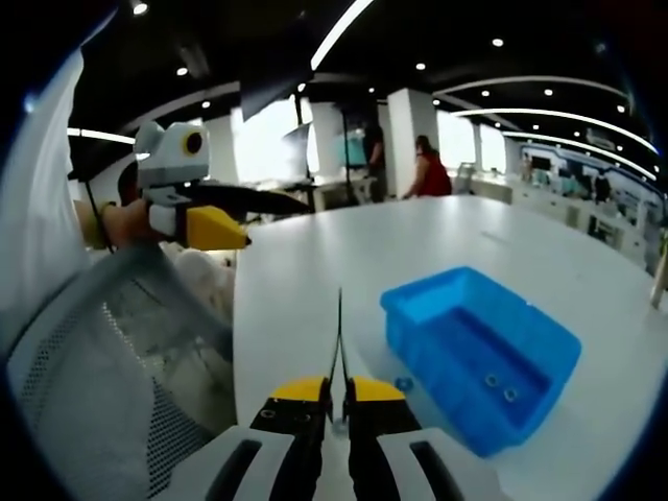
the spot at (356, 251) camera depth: 0.438 meters
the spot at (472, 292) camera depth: 0.214 meters
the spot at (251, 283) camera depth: 0.359 meters
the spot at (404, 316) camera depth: 0.166 meters
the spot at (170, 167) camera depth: 0.150 meters
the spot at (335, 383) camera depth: 0.176 meters
